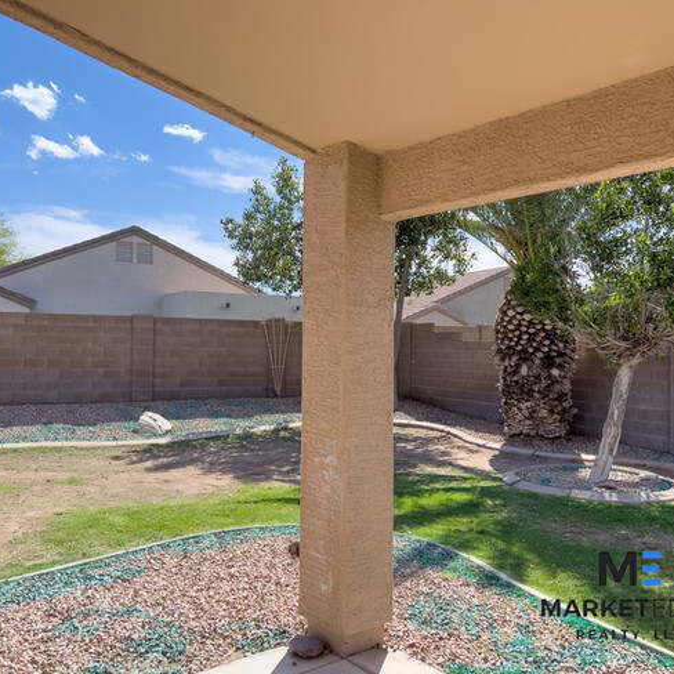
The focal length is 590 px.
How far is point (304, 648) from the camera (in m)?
2.724
